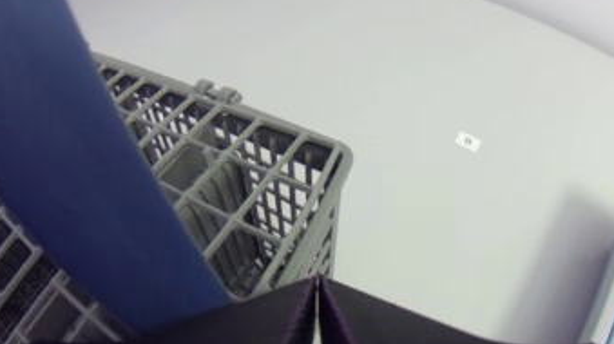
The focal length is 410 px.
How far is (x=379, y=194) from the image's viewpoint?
0.265m

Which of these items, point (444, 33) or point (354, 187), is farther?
point (444, 33)

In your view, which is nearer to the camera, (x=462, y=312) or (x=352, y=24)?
(x=462, y=312)

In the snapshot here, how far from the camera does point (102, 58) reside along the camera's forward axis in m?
0.166

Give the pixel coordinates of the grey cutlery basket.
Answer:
(212, 183)

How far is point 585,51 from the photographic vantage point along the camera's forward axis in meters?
0.386

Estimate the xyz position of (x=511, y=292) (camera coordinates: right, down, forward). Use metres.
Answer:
(0.120, 0.071, 0.215)

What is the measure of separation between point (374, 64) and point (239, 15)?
167mm

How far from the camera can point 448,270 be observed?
22.7cm

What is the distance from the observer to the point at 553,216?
9.73 inches

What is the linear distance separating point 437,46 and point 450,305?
0.864ft

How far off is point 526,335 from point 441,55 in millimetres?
267

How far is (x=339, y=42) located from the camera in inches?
15.06

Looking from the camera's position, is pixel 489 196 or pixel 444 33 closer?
pixel 489 196

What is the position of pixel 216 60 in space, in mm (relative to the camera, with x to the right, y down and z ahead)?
(-85, -104, 369)

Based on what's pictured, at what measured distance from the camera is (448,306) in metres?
0.212

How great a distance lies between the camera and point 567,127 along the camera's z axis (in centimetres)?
30.4

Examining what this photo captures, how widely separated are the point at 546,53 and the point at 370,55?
0.653ft
